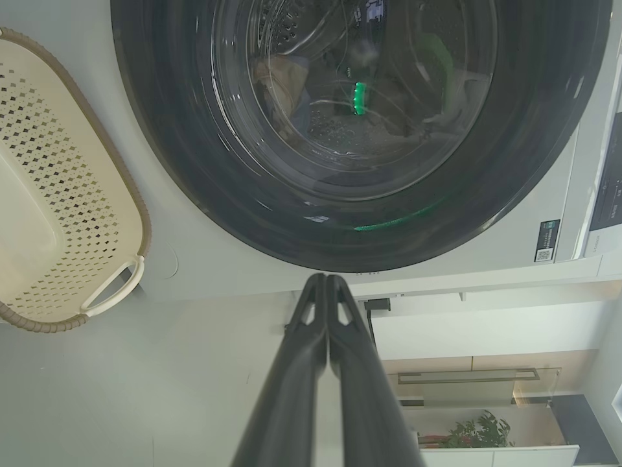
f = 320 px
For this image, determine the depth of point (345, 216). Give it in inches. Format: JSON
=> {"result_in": 15.2}
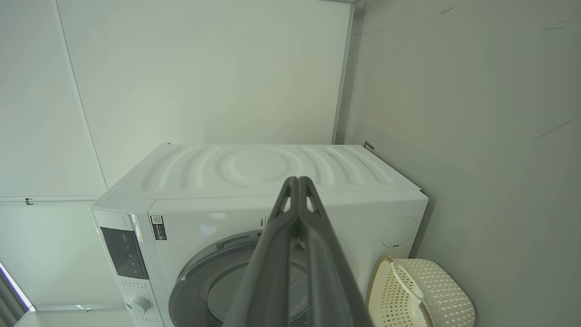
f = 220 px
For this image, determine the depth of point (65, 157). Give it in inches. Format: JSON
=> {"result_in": 39.1}
